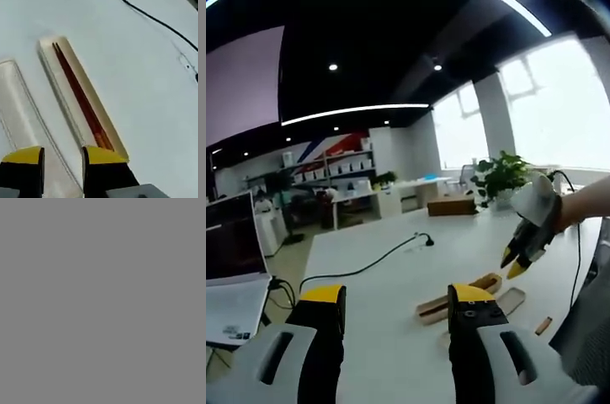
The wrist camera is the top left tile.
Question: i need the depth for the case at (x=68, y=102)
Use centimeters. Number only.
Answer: 25

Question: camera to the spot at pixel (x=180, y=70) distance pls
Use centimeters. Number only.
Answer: 41

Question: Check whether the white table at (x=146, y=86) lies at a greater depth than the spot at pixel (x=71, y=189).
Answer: yes

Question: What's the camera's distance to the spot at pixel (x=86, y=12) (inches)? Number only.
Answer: 14

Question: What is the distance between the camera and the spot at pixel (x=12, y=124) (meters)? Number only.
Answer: 0.21

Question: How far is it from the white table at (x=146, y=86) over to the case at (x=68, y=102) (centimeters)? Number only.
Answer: 17

